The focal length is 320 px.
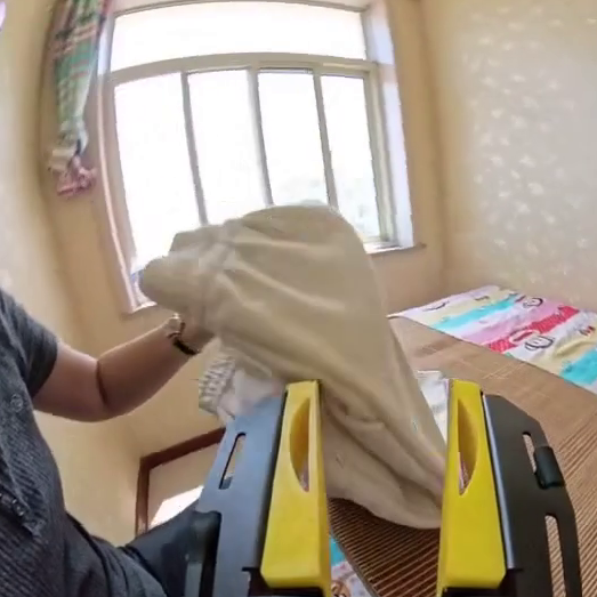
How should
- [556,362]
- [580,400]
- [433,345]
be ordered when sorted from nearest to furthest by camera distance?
[580,400], [556,362], [433,345]

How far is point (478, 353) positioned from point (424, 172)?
1.576 m

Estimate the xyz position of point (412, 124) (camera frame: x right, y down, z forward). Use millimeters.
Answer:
(712, -1271, 2083)

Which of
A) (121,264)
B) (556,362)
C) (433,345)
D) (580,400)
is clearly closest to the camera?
(580,400)

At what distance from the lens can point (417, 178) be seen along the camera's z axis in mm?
2148

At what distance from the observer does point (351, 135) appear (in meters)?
2.192

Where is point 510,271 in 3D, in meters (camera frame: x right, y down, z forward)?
(1.273, -0.239, 1.711)

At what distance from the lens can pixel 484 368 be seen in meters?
0.945

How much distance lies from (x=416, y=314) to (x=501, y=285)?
0.715 metres

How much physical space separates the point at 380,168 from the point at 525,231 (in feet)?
3.621

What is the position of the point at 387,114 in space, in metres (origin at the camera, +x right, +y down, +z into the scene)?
(0.541, -1.345, 2.124)

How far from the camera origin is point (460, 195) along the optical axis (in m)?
2.027

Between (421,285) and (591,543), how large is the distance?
6.719 ft

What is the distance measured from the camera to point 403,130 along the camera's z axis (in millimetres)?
2043

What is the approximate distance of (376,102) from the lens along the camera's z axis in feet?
7.060

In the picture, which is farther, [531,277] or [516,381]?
[531,277]

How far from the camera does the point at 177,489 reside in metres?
1.621

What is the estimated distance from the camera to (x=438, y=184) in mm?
2188

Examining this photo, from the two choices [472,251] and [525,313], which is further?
[472,251]

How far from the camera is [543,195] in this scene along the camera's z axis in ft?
4.640

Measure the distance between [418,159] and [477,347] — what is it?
1.570 metres

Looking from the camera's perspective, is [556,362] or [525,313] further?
[525,313]

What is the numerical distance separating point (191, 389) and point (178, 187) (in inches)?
46.15
